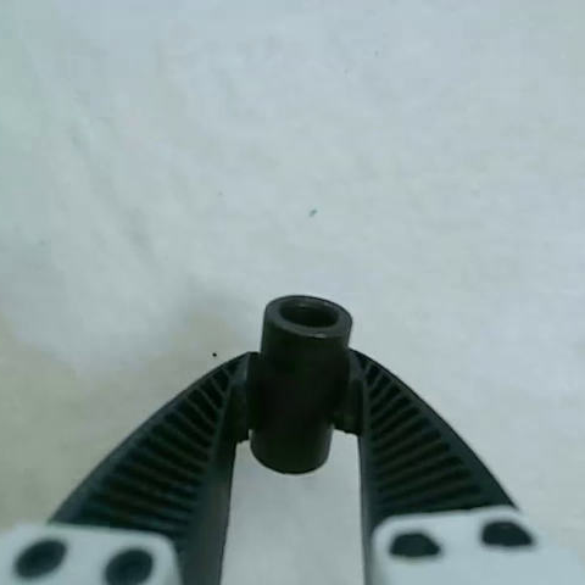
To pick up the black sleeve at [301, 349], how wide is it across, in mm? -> Looks like 24 millimeters.
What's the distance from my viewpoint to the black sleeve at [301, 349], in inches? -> 4.4 inches or so.
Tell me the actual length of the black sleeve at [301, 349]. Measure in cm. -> I'd put the black sleeve at [301, 349] at 4.1 centimeters.
